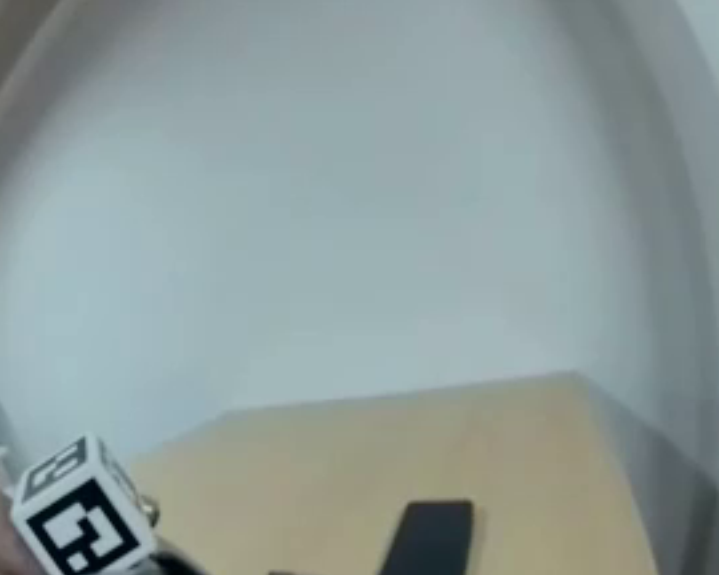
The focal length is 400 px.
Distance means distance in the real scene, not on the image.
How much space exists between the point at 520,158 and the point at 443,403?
555 mm

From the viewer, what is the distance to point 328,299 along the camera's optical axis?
1116mm

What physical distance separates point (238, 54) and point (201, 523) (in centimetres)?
126.4

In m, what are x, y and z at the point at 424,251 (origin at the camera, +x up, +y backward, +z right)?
(0.086, -1.023, 0.155)

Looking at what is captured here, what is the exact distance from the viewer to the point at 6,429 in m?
2.08

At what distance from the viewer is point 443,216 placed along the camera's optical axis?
1.00 m

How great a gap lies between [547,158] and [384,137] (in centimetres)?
37.0

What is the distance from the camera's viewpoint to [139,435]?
1.45 meters

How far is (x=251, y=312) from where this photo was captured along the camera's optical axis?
1.21 metres

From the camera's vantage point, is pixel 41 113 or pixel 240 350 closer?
pixel 240 350

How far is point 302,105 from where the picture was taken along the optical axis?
43.59 inches

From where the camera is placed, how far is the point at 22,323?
1.77 metres

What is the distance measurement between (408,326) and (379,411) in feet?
0.79

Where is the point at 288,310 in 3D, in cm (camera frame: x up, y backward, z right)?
(-6.2, -116.2, -19.8)

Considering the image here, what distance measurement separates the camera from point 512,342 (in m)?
0.96

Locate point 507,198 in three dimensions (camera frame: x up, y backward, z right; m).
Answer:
(0.200, -0.955, 0.329)

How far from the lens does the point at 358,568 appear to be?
1.072ft

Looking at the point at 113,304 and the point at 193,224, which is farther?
the point at 113,304

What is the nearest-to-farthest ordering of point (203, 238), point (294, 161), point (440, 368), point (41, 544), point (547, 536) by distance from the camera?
1. point (41, 544)
2. point (547, 536)
3. point (440, 368)
4. point (294, 161)
5. point (203, 238)

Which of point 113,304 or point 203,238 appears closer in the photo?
point 203,238

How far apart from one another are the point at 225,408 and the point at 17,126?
6.248ft

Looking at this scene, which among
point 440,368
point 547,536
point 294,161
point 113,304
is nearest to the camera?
point 547,536

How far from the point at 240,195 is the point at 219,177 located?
0.11 m
